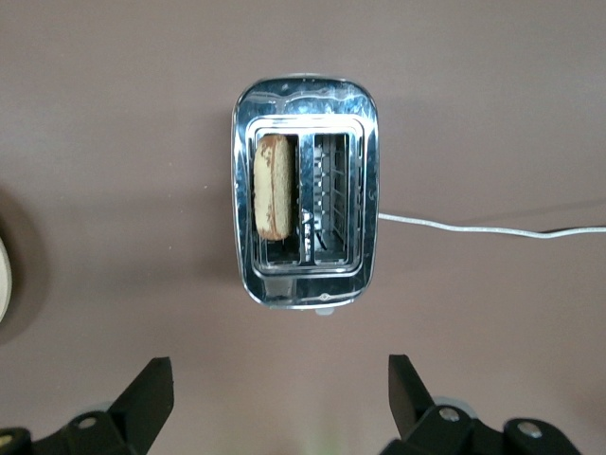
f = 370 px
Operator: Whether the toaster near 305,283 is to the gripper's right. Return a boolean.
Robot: true
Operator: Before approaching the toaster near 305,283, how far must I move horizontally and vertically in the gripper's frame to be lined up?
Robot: The sideways and vertical offset from the gripper's axis to the toaster near 305,283 is 1.3 cm to the right and 2.7 cm down.
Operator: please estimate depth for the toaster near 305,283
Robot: In this image, the depth of the toaster near 305,283 is roughly 40.0 cm.
